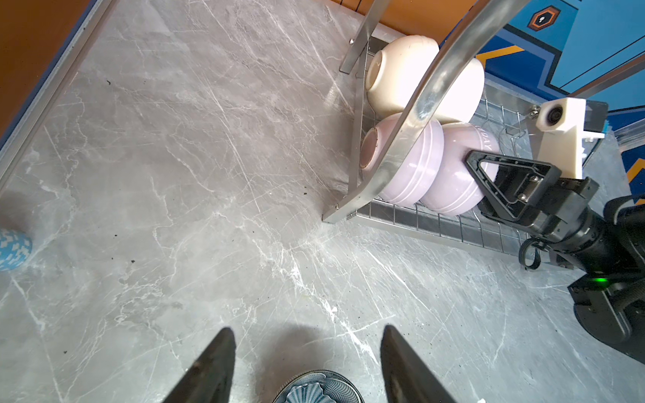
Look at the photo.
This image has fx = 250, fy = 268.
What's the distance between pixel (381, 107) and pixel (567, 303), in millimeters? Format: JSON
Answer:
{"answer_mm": 465}
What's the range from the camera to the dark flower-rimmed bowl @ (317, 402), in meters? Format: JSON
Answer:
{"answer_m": 0.290}
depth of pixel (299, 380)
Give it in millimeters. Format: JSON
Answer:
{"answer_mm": 258}
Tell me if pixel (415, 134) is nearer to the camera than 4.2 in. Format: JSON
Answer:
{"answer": false}
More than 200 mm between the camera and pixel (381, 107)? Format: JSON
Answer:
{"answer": true}
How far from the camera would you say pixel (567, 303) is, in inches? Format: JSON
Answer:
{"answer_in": 18.5}
